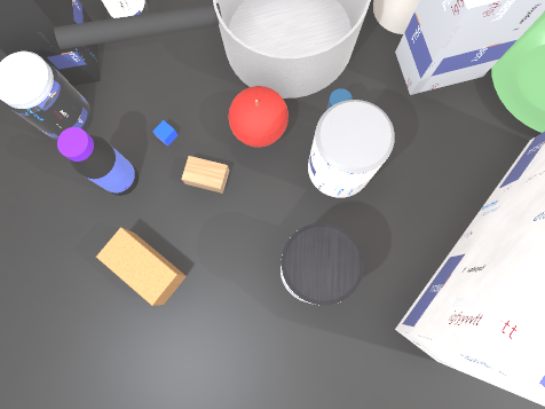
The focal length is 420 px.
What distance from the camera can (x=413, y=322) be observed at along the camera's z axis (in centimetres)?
43.5

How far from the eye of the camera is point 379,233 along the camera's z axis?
0.498 metres

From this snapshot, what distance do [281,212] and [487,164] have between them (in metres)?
0.246

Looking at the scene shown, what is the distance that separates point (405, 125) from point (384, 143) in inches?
5.44

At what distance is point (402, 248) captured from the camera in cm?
49.4

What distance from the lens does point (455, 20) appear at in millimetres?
399

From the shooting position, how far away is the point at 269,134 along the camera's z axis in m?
0.475

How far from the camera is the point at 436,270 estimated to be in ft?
1.600

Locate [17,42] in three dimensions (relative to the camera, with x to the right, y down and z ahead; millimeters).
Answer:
(-275, -174, 443)

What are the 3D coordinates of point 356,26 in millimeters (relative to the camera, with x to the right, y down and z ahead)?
(86, -182, 447)

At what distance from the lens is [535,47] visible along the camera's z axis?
0.540 metres

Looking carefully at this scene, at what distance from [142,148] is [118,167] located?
0.079 meters

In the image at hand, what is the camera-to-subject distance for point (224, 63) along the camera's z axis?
54.6cm

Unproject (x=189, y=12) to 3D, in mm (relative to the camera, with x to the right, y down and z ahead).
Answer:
(-89, -204, 449)

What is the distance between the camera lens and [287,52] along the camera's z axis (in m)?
0.543
